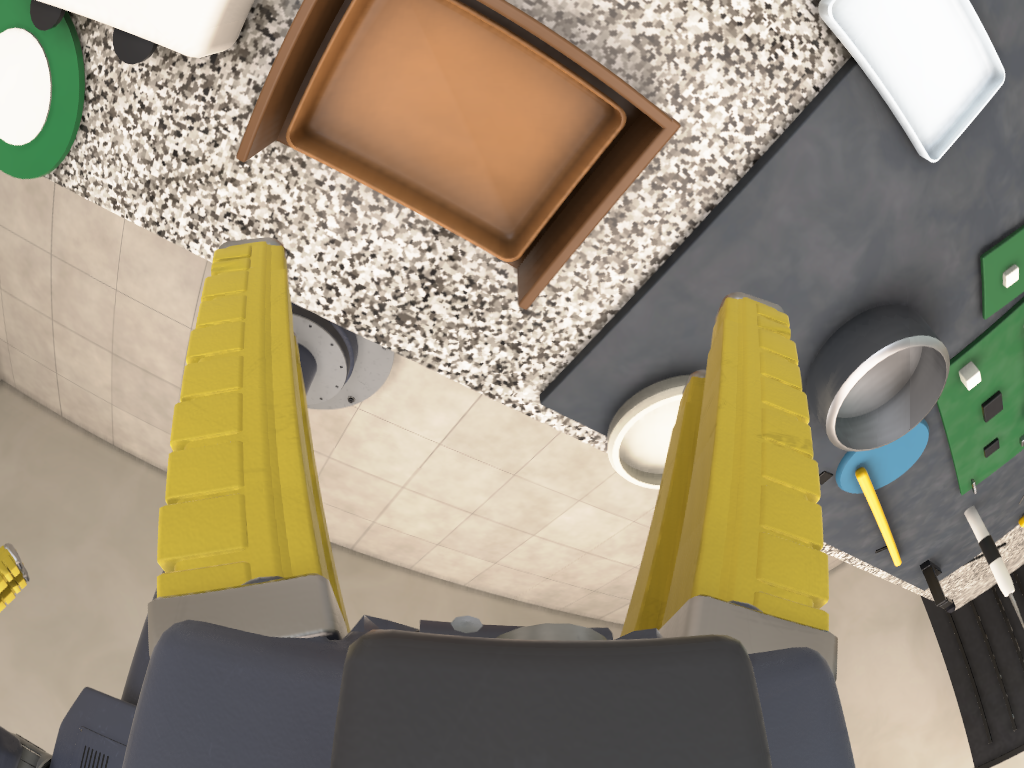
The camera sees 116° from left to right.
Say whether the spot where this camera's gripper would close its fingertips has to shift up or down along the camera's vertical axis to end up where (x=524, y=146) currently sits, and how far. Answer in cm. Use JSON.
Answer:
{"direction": "up", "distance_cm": 14.0}

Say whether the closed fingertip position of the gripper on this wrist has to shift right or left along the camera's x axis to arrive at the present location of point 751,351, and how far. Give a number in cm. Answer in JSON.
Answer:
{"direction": "right", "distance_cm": 6.0}

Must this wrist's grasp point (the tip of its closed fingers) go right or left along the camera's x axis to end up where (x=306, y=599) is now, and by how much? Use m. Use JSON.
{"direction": "left", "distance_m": 0.022}

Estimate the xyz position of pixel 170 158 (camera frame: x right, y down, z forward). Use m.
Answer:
(-0.267, -0.176, 0.307)

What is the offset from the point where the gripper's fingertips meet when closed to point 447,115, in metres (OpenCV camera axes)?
(-0.039, -0.157, 0.152)

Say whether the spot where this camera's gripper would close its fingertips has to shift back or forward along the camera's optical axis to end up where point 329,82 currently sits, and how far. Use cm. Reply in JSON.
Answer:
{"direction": "forward", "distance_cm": 13.0}

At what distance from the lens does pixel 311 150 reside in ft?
0.935

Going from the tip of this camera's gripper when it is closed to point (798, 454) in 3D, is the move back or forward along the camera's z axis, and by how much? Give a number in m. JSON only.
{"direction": "back", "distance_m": 0.059}

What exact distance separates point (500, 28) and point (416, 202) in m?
0.127

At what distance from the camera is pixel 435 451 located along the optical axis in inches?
67.07

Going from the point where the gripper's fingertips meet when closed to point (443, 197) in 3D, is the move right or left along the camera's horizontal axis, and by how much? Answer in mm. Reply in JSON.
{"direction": "left", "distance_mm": 45}

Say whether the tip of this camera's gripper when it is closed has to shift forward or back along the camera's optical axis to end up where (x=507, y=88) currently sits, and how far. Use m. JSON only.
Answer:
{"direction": "forward", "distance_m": 0.140}

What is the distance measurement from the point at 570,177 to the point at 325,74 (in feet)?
0.570

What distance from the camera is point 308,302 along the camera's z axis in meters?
0.403

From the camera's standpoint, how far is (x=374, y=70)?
10.79 inches

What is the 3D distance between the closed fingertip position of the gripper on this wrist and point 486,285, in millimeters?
258

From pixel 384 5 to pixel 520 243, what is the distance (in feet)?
0.613

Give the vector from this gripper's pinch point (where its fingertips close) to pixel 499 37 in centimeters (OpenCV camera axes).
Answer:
(-0.5, -19.6, 11.7)

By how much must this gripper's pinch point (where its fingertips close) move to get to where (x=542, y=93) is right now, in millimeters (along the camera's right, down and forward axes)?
(22, -168, 142)

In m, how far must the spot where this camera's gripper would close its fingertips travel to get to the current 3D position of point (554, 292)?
0.263
